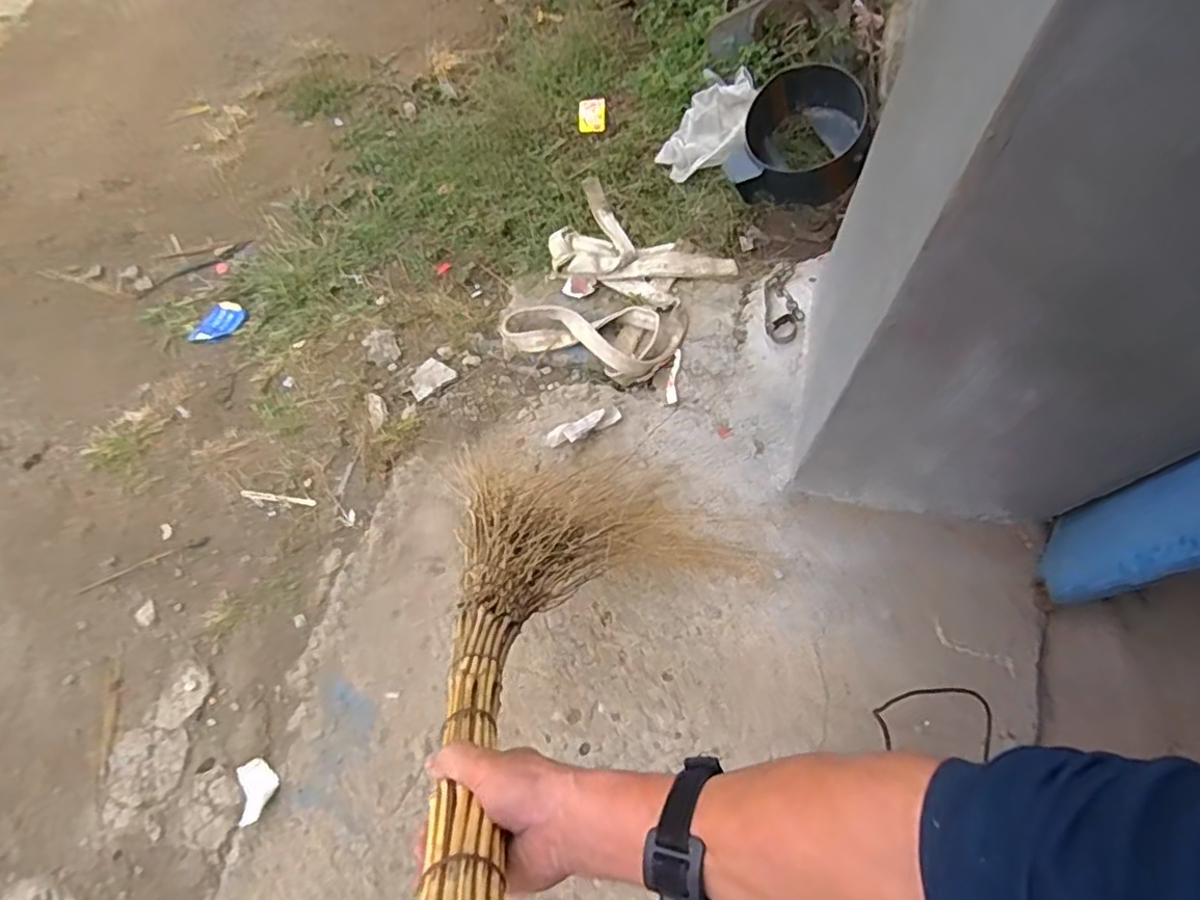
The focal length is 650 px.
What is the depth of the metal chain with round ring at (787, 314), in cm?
152.7
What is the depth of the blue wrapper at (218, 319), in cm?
153.1
